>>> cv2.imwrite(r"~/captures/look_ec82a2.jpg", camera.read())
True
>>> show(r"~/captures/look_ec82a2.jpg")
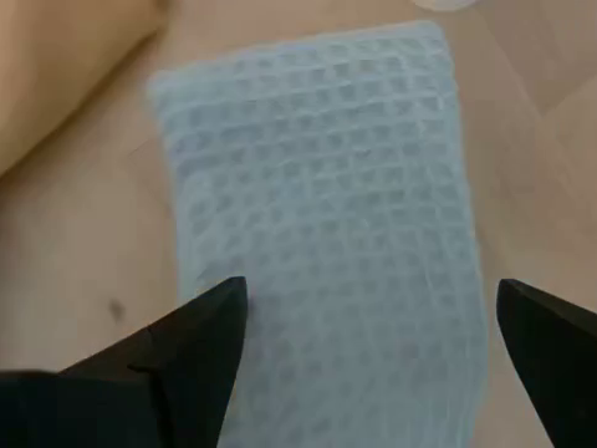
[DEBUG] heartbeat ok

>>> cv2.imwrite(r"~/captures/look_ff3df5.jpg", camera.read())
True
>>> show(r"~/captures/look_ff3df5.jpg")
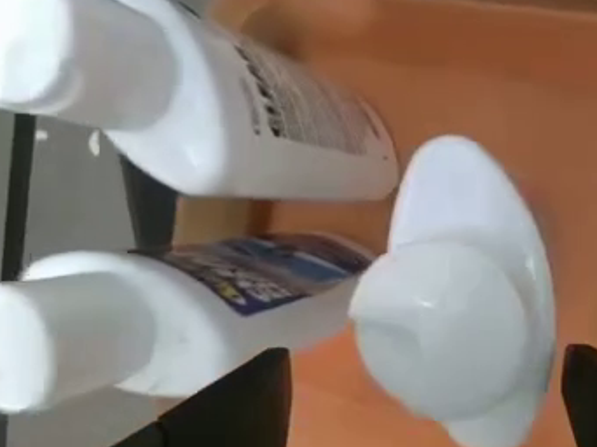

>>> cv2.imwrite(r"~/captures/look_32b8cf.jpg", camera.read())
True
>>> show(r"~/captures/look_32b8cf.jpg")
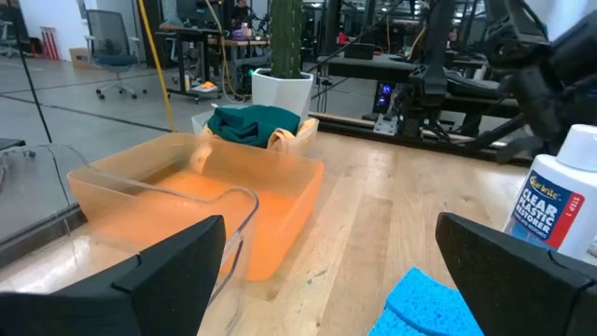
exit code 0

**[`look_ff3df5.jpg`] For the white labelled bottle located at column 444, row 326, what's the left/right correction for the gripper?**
Just about 0.3 cm to the right.

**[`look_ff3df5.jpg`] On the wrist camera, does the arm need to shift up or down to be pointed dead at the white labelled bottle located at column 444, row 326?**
Up, in the image.

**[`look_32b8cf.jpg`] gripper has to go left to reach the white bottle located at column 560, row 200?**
No.

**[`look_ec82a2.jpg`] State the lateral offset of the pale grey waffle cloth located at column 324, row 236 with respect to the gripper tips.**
1.5 cm to the left to line up with the pale grey waffle cloth located at column 324, row 236.

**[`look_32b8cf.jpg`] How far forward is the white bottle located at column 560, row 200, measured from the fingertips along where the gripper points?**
Something like 11.3 cm.

